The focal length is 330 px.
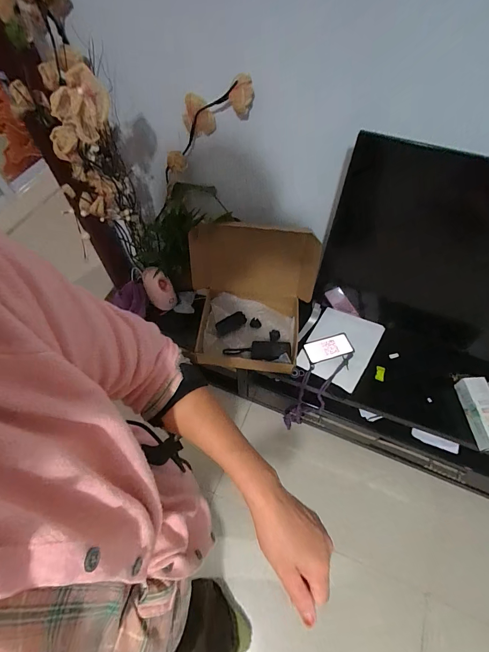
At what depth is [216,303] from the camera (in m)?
1.203

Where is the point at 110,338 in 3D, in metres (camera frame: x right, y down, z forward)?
(-0.112, 0.010, 0.271)

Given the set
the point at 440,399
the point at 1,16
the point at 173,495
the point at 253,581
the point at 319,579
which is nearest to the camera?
the point at 319,579

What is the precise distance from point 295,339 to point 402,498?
2.524 feet

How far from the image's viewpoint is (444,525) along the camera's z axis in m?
1.261

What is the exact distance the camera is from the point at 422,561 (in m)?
1.164

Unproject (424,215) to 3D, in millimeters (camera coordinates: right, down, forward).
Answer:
(576, -354, 1041)

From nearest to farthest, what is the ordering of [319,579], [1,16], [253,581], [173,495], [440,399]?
[319,579] → [173,495] → [1,16] → [440,399] → [253,581]

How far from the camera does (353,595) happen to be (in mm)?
1100

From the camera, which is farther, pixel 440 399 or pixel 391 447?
pixel 391 447

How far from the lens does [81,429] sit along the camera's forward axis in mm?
210

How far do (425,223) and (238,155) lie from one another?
2.106 feet

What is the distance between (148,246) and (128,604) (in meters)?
0.955

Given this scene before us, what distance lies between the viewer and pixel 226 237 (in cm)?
99.0

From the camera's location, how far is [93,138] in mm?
653

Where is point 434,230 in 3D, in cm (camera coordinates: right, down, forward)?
(62.6, -31.5, 107.0)

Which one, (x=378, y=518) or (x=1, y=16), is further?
(x=378, y=518)

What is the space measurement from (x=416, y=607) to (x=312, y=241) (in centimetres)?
123.1

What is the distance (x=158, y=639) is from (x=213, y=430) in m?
0.213

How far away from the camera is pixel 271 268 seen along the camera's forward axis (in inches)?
42.33

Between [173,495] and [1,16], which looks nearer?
[173,495]

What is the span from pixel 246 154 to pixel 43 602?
0.975 metres

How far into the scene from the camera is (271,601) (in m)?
1.112
